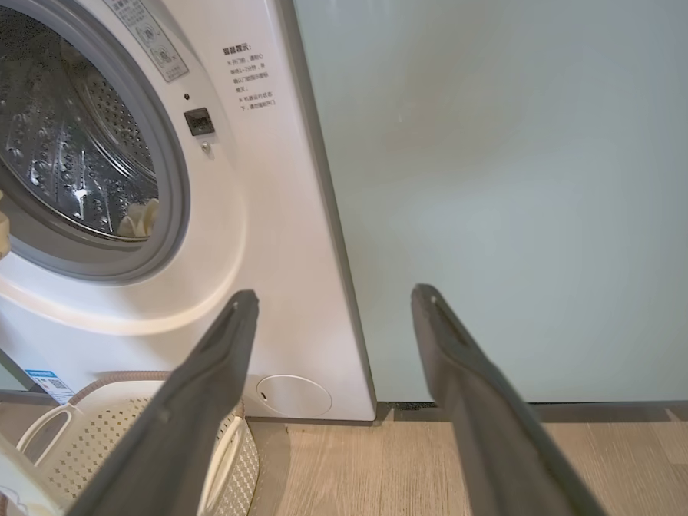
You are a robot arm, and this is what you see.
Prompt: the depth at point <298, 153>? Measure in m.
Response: 0.319 meters

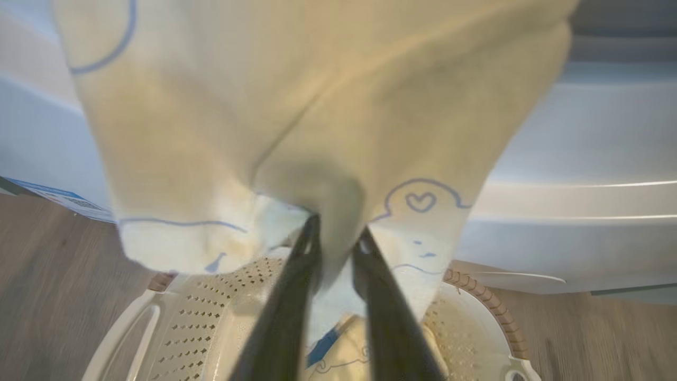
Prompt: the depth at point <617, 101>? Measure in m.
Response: 0.087 meters

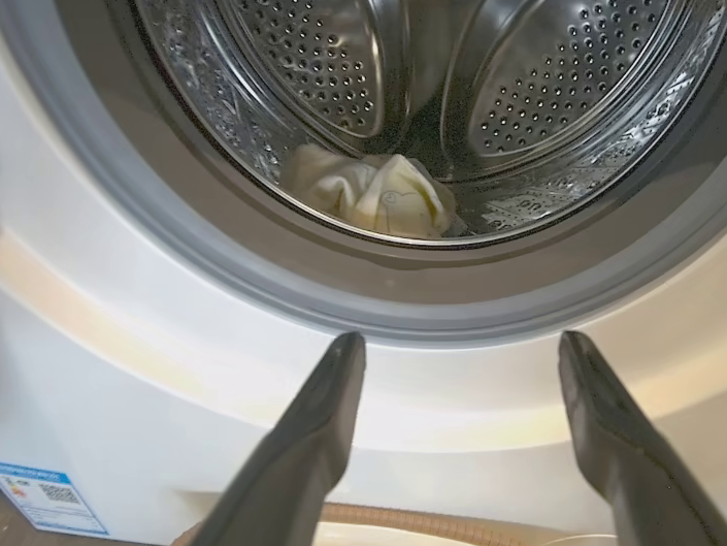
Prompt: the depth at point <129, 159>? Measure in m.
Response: 0.250 meters

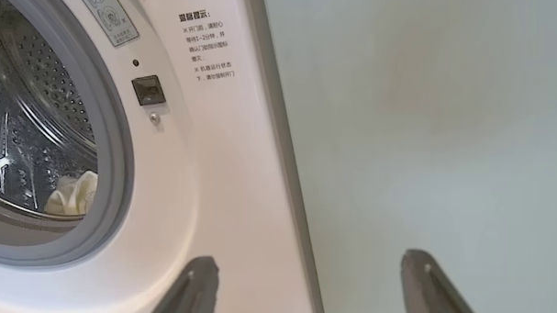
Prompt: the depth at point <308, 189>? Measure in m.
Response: 0.369 meters

